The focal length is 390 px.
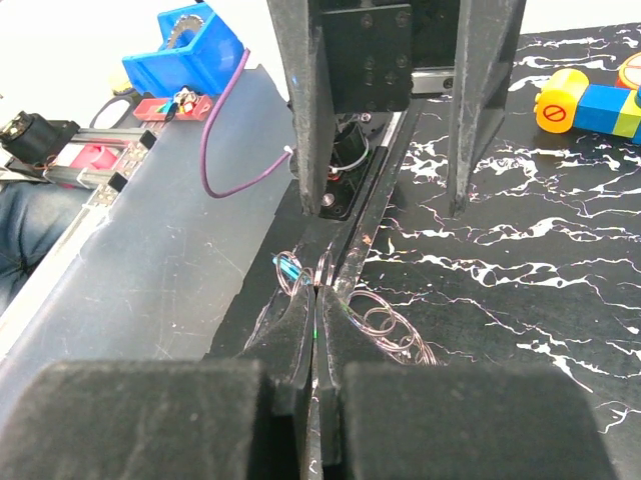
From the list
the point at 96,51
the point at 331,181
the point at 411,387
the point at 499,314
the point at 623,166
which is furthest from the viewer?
the point at 96,51

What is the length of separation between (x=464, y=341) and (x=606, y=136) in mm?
280

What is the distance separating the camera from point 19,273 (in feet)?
2.788

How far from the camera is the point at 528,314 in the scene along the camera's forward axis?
0.367m

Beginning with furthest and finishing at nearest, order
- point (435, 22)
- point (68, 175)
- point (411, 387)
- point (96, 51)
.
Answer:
point (96, 51) > point (68, 175) > point (435, 22) > point (411, 387)

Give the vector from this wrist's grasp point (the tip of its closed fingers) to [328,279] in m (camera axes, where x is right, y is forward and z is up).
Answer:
(0.010, 0.325, -0.023)

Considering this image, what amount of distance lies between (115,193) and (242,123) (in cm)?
28.6

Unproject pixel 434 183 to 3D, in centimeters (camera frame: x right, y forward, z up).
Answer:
(13.9, 48.4, 7.5)

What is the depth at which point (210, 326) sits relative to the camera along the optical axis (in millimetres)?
503

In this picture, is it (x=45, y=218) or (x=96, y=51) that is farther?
(x=96, y=51)

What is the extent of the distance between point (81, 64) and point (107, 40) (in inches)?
7.26

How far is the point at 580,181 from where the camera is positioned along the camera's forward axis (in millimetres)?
413

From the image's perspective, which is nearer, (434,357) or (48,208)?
(434,357)

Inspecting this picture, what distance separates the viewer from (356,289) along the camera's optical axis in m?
0.451

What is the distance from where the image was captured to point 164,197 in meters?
0.688

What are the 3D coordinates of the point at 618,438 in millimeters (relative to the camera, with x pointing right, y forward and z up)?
(228, 298, -149)

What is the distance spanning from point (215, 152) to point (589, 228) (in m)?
0.569

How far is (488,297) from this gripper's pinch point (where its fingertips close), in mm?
295

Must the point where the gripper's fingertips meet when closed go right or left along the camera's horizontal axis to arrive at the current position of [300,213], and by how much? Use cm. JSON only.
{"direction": "left", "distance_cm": 2.6}

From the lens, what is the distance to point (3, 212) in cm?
83.6

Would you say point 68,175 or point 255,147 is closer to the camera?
point 255,147

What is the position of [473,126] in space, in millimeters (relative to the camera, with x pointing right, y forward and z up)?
(51, 132, 40)

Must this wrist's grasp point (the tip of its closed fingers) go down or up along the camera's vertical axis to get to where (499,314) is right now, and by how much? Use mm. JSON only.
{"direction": "down", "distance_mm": 48}

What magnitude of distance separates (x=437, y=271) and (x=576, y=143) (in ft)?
0.710

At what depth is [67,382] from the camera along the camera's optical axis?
3.2 centimetres

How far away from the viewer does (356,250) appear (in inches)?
18.86

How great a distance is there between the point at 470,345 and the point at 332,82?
0.290 metres
